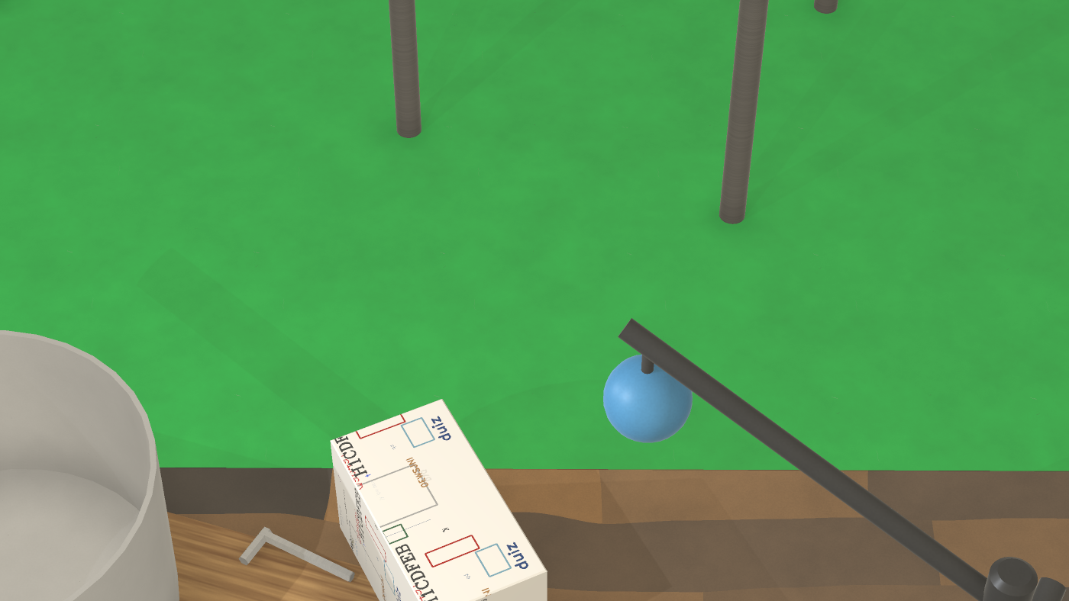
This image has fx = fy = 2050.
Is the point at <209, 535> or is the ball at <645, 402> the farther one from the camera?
the point at <209, 535>
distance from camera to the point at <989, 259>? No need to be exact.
218 cm
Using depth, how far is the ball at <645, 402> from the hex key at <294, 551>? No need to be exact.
56 cm
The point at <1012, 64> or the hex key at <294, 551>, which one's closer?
the hex key at <294, 551>
